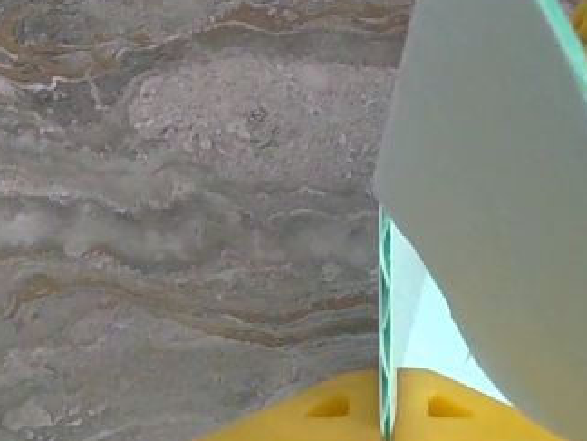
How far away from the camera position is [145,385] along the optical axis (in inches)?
7.84

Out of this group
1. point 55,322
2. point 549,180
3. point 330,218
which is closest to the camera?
point 549,180

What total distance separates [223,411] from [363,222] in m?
0.07

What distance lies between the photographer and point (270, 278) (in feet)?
0.71

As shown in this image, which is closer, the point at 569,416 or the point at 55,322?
the point at 569,416

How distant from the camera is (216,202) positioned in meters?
0.23

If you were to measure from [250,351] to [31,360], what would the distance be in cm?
5.7

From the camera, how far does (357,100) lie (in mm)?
251

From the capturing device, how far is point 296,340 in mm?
211

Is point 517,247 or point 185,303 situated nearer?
point 517,247

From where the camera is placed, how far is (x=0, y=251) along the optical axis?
0.21 metres

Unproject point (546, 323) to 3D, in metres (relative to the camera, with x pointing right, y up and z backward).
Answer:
(0.022, -0.009, -0.060)

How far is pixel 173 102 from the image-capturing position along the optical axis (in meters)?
0.24

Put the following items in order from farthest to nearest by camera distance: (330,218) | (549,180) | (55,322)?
(330,218)
(55,322)
(549,180)

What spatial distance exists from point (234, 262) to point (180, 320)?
0.02 m

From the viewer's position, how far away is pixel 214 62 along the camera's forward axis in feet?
0.81

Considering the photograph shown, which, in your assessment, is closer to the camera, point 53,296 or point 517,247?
point 517,247

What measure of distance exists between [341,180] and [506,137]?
183mm

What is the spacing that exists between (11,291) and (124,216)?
1.41 inches

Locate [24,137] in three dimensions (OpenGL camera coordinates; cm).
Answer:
(-8.1, 2.6, -22.5)

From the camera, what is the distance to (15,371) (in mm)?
196

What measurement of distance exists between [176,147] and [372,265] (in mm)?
72

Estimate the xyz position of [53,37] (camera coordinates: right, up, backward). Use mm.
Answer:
(-80, 61, -242)
